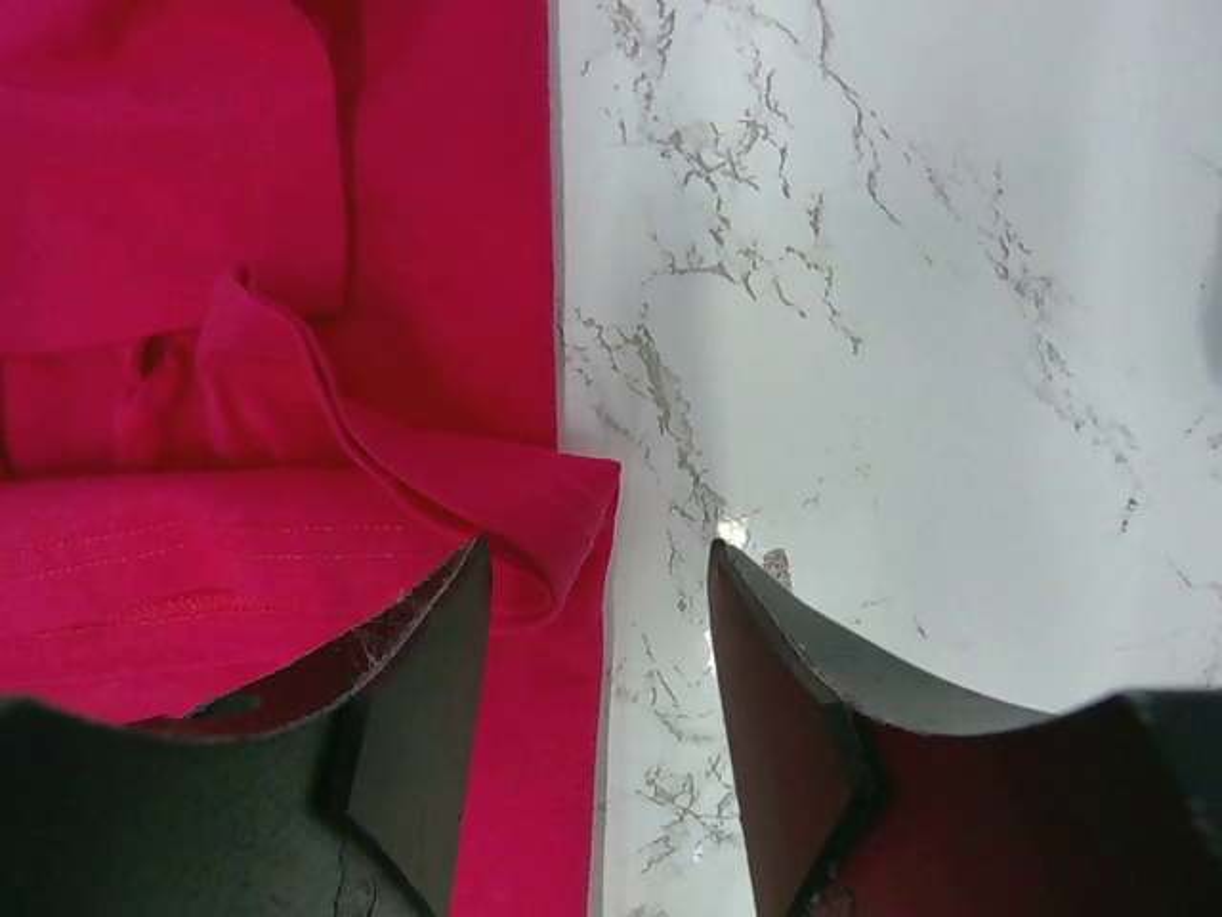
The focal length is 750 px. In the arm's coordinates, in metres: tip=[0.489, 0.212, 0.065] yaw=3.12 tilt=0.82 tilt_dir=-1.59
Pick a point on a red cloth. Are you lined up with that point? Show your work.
Red cloth: pixel (277, 323)
Where the gripper would land if lowered straight down: (599, 542)
Error right in the image ≈ -0.074 m
Error up in the image ≈ 0.051 m
Image right, in the arm's axes = (cos(yaw), sin(yaw)) = (cos(3.12), sin(3.12)) = (-1.000, 0.022)
Image up, in the arm's axes = (-sin(yaw), cos(yaw)) = (-0.022, -1.000)
Move = error right * image right + error up * image up = -0.074 * (-1.000, 0.022) + 0.051 * (-0.022, -1.000) = (0.073, -0.053) m
Target = tip + move = (0.489, 0.212) + (0.073, -0.053) = (0.562, 0.159) m
Length of the move = sqrt(0.073^2 + (-0.053)^2) = 0.090 m
Lined up (within 0.02 m)? 0.090 >= 0.02, so no
